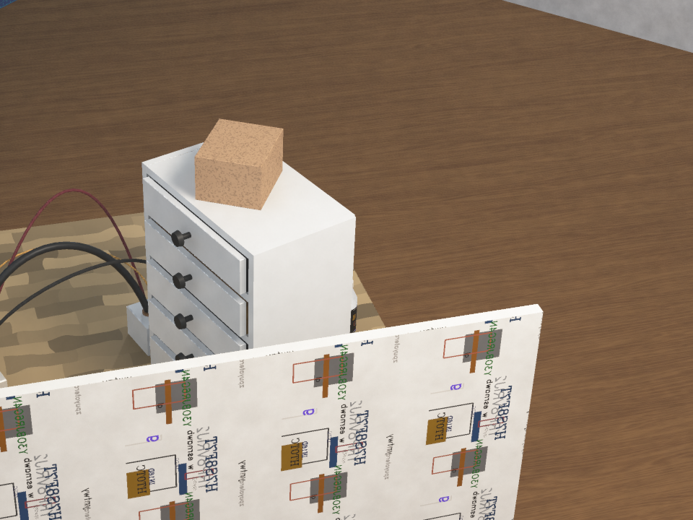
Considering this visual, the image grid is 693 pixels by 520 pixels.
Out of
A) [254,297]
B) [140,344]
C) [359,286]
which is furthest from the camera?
[359,286]

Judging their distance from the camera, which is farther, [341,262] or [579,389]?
[579,389]

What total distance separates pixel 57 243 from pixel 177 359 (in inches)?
11.51

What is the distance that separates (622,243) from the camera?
455.4 cm

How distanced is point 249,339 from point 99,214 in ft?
7.514

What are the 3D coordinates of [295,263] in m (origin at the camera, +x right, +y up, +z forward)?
(-0.081, -0.005, 2.342)

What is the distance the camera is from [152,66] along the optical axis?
5405 millimetres

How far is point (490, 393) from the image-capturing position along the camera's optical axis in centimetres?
218.7

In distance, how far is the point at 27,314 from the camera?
284.7cm

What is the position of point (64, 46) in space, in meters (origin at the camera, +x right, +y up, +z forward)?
(-1.052, 0.796, 5.506)

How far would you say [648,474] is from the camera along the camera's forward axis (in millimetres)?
3694

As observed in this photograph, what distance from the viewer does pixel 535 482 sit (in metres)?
3.651

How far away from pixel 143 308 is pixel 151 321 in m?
0.107

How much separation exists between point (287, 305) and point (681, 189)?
2.747 metres

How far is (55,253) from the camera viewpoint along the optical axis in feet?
9.906

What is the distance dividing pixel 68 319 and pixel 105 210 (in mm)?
282

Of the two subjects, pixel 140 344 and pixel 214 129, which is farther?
pixel 140 344

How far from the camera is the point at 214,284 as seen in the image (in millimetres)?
2390

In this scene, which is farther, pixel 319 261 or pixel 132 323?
pixel 132 323

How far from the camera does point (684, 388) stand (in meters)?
3.979

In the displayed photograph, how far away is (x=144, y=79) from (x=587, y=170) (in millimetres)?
1623

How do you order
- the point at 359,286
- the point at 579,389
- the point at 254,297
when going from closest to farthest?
the point at 254,297
the point at 359,286
the point at 579,389

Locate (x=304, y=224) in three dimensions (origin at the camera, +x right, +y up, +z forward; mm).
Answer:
(-67, 57, 2355)
